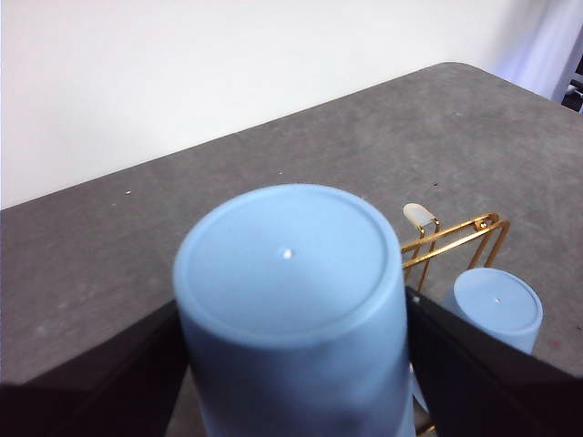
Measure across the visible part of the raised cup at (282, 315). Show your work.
Real span ≈ 5.3 cm
Edges: (182, 323), (405, 306)
Span in the image = sqrt((405 - 182)^2 + (323 - 306)^2) = 224 px
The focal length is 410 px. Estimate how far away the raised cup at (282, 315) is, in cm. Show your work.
Depth = focal length * real span / span in the image = 410 * 5.3 / 224 = 9.7 cm
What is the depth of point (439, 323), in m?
0.104
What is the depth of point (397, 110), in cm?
76.9
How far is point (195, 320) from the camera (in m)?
0.090
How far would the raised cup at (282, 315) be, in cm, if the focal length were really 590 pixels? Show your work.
Depth = focal length * real span / span in the image = 590 * 5.3 / 224 = 14.0 cm
